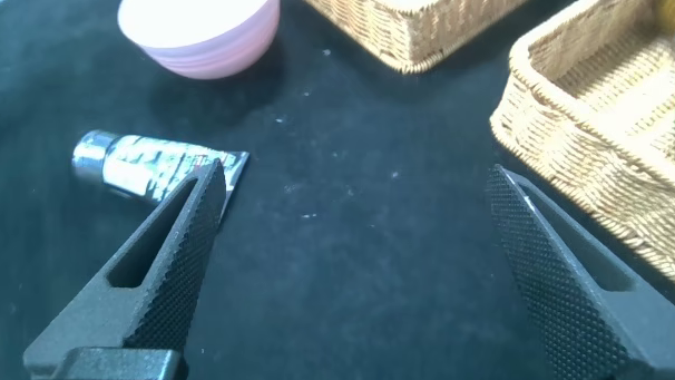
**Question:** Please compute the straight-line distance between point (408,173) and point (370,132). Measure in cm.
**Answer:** 5.1 cm

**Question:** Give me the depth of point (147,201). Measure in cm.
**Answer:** 28.4 cm

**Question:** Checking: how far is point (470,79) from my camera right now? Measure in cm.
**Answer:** 31.3 cm

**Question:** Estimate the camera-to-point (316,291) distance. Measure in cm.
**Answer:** 24.5 cm

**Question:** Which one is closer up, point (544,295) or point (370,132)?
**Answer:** Point (544,295)

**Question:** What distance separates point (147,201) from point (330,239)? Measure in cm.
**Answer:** 15.0 cm

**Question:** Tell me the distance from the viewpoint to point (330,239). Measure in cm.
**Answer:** 26.3 cm

